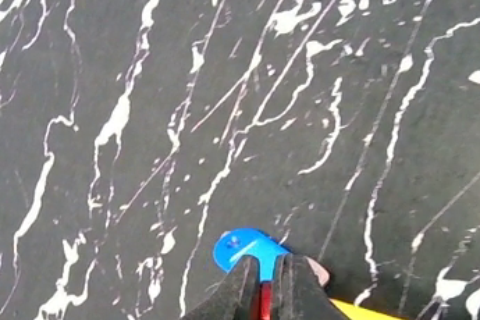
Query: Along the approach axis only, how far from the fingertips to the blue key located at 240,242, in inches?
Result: 1.8 inches
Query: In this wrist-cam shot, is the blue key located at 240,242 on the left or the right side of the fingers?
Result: Left
